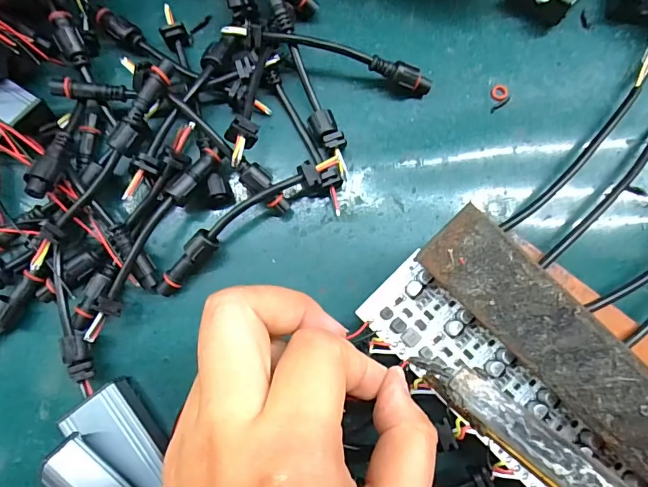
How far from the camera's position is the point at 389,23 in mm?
241

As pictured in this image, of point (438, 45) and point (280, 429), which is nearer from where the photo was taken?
point (280, 429)

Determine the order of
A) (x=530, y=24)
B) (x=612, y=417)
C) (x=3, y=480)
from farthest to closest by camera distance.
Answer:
1. (x=530, y=24)
2. (x=3, y=480)
3. (x=612, y=417)

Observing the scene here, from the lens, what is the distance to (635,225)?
221 millimetres

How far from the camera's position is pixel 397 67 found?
22.0 cm

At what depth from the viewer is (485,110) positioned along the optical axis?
9.15 inches

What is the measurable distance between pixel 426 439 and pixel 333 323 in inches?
2.03

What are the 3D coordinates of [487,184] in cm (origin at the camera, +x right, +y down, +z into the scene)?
(8.3, -3.0, 22.5)

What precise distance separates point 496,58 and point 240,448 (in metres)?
0.225

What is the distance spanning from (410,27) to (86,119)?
0.176 metres

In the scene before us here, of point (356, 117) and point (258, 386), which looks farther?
point (356, 117)

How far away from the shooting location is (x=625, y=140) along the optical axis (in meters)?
0.230

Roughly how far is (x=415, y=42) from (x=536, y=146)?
85 millimetres

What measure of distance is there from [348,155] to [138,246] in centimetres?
11.1

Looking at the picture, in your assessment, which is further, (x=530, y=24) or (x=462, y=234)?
(x=530, y=24)

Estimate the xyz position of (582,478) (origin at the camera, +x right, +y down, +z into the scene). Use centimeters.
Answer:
(7.7, 7.0, 13.1)

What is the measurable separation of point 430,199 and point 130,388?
0.555 ft

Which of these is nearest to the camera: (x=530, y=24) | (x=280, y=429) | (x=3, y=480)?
(x=280, y=429)

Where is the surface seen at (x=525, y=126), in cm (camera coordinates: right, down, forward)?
(10.5, -6.1, 23.0)

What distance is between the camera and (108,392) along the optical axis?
0.632ft

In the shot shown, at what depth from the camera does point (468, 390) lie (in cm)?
15.8

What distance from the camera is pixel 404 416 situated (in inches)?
6.18

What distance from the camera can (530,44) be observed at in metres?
0.239
